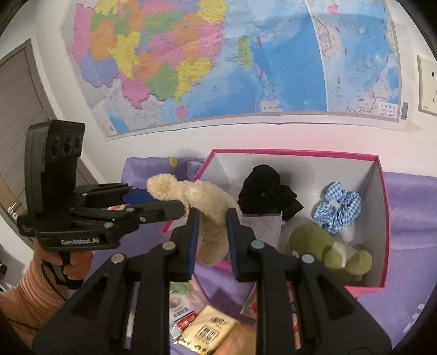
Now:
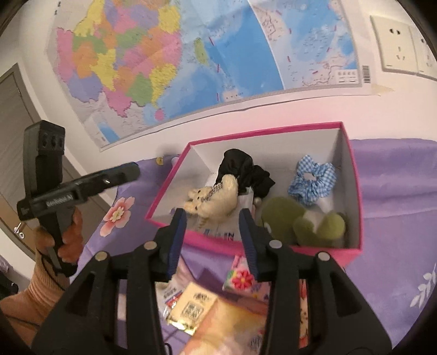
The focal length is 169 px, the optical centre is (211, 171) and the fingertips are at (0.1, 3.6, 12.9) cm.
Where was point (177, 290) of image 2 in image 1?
[189, 310]
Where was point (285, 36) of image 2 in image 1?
[339, 56]
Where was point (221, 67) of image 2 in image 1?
[265, 73]
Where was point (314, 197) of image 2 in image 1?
[338, 225]
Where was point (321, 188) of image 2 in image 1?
[346, 217]
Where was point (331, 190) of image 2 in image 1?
[354, 220]
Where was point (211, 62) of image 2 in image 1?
[255, 66]
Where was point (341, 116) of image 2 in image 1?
[374, 147]
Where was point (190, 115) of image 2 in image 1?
[218, 119]
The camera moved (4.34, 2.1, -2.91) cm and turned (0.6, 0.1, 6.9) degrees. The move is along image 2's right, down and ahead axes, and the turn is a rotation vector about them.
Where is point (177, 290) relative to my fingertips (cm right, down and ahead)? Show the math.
Same point in image 1: (189, 310)
Lens distortion: too large to triangulate
Depth ≈ 20.1 cm
Right of the camera ≈ -5.1 cm
Down from the camera ≈ 17.9 cm
From the fingertips = (right, down, depth) - fingertips = (-5.1, 17.9, 20.1) - (0.1, 3.6, 12.9) = (-5.2, 14.3, 7.2) cm
If I closed now, would that point be between the fingertips? no
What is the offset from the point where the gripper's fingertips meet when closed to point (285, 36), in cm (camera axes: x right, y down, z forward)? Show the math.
Same point in image 1: (339, 56)
Lens distortion: too large to triangulate
Depth ≈ 15.7 cm
Right of the camera ≈ 10.0 cm
Down from the camera ≈ -18.3 cm
From the fingertips = (right, down, depth) - fingertips = (10.0, -18.3, 15.7) - (0.1, 3.6, 12.9) = (9.9, -21.9, 2.8) cm
If I closed now, would that point be between the fingertips? no
